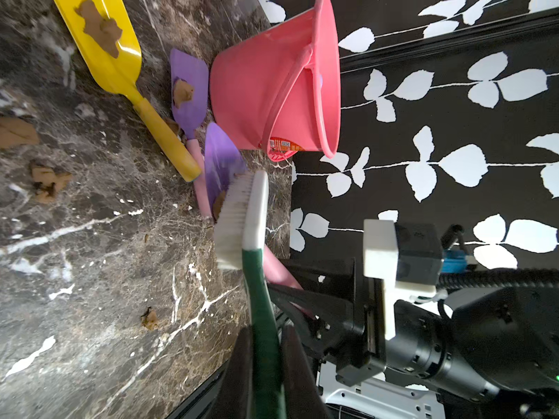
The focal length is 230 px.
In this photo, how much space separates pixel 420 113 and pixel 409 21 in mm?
226

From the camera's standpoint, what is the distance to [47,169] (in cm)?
16.7

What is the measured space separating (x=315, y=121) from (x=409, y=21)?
0.56 metres

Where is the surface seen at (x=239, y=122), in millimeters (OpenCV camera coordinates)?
(-62, -124, 352)

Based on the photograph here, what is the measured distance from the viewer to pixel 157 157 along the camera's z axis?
274mm

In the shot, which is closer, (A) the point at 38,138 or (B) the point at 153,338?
(A) the point at 38,138

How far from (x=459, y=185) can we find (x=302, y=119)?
58.2 cm

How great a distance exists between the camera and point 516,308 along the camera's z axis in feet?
0.56

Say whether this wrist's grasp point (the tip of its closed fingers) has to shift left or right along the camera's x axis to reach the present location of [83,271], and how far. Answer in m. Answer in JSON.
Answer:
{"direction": "left", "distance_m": 0.171}

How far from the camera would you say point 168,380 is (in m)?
0.30

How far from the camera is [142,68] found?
251 millimetres

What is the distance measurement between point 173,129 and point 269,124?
0.12 meters

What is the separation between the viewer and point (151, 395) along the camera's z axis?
276mm

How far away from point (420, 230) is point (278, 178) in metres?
0.51

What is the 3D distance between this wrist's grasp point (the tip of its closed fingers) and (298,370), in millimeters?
28

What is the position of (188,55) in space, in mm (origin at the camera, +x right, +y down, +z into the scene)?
(-118, -185, 290)

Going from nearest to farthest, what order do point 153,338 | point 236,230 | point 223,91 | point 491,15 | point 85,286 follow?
point 236,230, point 85,286, point 153,338, point 223,91, point 491,15

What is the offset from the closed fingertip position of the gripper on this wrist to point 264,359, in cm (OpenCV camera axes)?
(0.2, -0.1, -1.6)

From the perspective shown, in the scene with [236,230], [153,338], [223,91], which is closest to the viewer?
[236,230]

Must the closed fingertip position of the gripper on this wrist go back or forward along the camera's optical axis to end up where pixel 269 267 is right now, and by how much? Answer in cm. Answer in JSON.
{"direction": "forward", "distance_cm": 12.6}

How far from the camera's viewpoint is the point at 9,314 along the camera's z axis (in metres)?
0.16

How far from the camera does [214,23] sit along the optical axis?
372 millimetres

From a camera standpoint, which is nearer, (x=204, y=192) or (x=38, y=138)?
(x=38, y=138)

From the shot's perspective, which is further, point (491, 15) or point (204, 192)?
point (491, 15)

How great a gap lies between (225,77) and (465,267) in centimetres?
34.7

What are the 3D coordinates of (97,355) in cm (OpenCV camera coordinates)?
(-17.5, 13.1, 21.6)

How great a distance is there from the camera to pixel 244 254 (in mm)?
116
